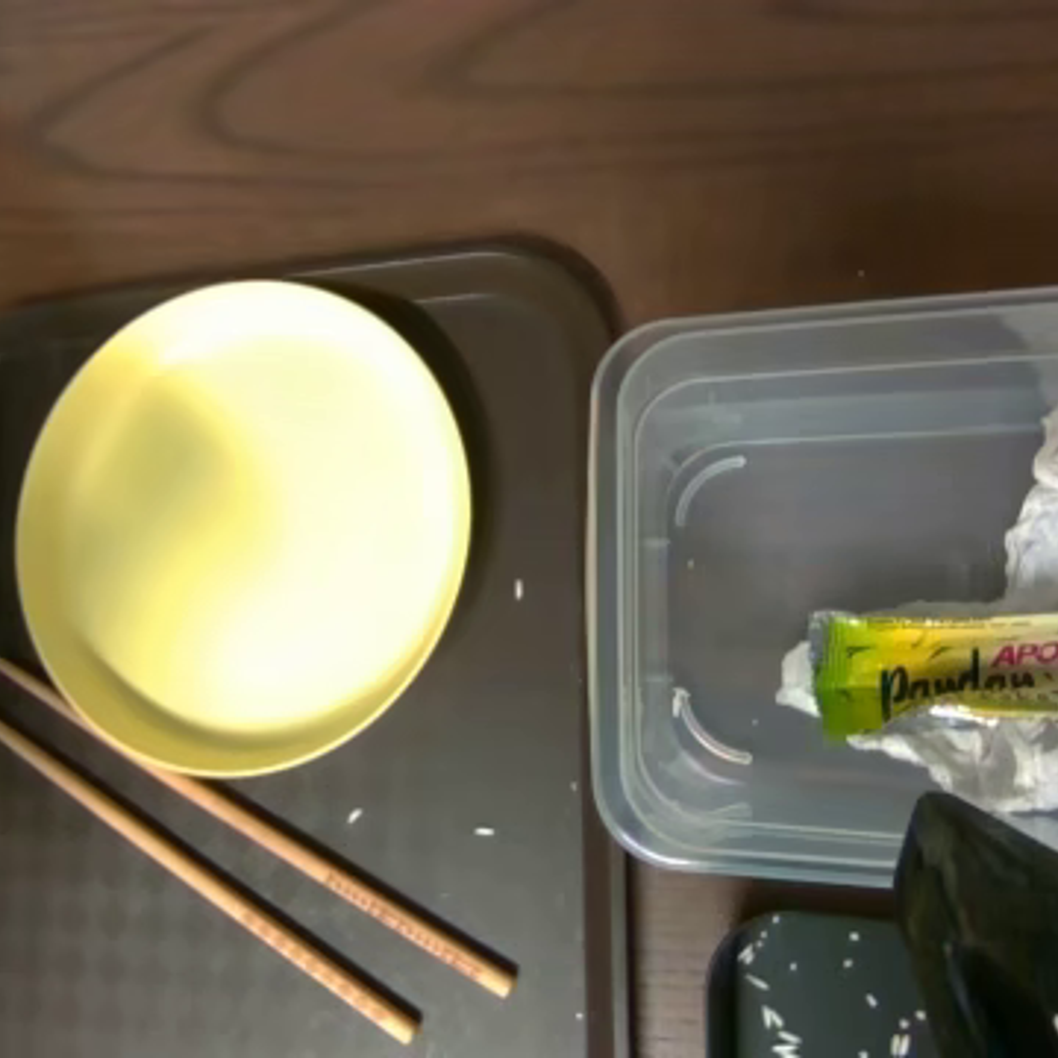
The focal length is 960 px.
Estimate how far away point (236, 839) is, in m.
0.356
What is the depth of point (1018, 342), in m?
0.256
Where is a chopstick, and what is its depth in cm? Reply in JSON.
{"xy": [160, 847], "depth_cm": 36.1}
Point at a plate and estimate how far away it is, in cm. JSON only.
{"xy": [242, 501], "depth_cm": 37.5}
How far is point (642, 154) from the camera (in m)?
0.355
